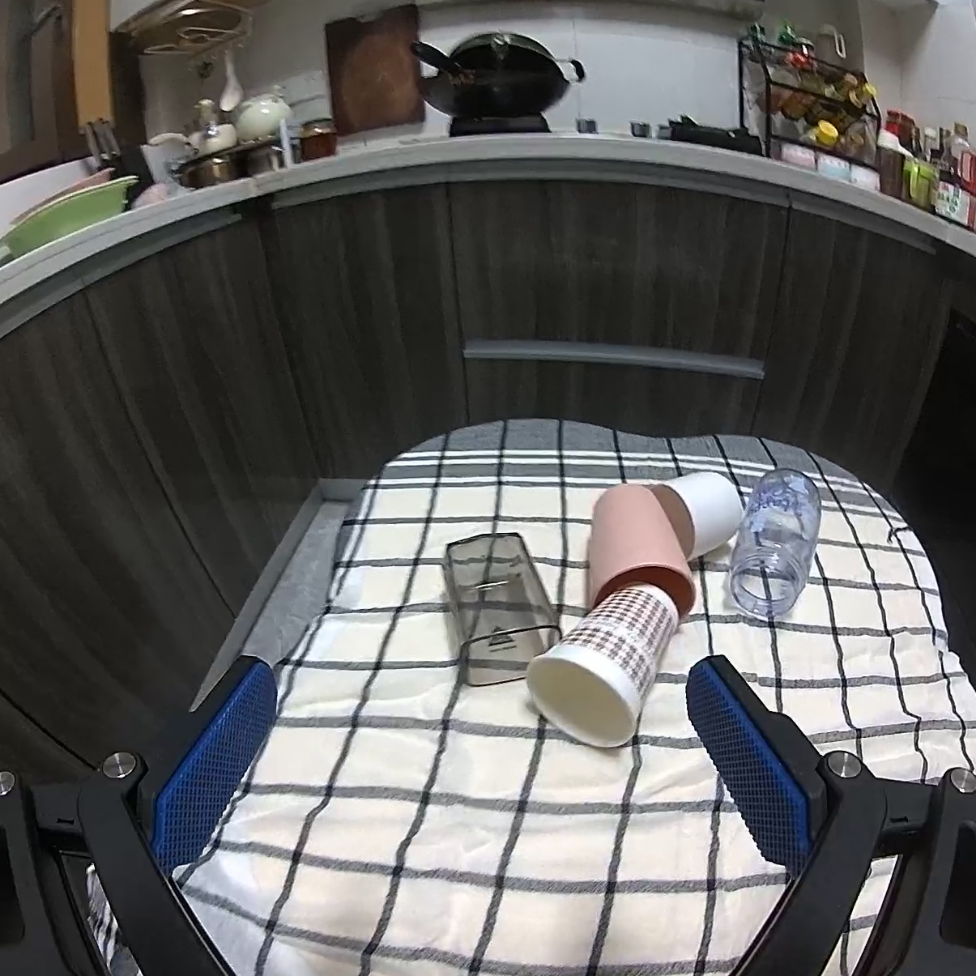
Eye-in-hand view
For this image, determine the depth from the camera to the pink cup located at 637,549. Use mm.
319

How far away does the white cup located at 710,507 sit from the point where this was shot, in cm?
35.9

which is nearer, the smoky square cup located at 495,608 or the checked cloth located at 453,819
checked cloth

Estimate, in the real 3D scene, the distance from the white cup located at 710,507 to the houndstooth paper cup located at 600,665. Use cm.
17.9

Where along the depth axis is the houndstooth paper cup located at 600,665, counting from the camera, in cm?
25.2

